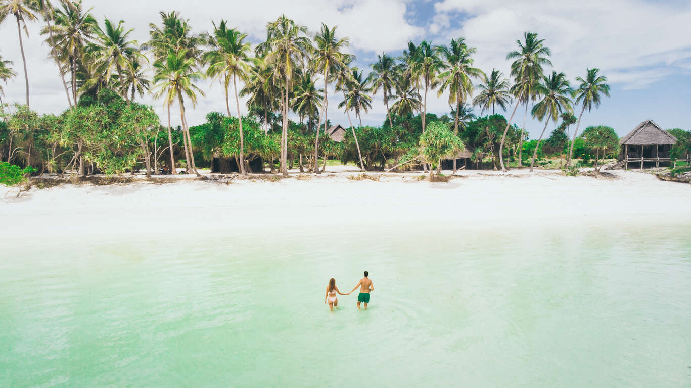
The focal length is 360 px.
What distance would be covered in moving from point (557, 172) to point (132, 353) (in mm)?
36421

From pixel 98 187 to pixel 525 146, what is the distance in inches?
2727

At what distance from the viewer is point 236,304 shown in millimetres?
7320

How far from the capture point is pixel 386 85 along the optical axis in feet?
124

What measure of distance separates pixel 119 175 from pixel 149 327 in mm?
21774

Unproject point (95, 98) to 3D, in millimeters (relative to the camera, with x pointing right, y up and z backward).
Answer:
(-24922, 9510, -35625)

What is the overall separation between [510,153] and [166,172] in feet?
159

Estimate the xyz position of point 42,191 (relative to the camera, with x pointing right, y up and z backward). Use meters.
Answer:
(-18.41, 0.17, -21.67)

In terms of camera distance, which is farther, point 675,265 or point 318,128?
point 318,128

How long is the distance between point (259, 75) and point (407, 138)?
1683cm

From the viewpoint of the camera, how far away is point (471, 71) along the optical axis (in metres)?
33.3

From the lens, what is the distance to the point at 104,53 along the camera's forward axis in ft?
95.3

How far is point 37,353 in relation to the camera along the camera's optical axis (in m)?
5.57

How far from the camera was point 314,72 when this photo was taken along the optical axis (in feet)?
103

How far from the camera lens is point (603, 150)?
3659 centimetres

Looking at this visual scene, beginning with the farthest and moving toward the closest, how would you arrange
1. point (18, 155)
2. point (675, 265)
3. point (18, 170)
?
point (18, 155)
point (18, 170)
point (675, 265)

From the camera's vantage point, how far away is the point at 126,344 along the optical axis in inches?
229

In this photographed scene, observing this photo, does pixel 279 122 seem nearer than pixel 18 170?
No

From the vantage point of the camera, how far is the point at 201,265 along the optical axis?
32.9 ft

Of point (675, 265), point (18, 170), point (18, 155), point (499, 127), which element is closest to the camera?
point (675, 265)

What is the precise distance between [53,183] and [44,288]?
61.8ft

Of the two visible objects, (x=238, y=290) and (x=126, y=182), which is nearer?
(x=238, y=290)

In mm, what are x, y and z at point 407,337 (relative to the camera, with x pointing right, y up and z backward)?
(1018, -2373, -5891)
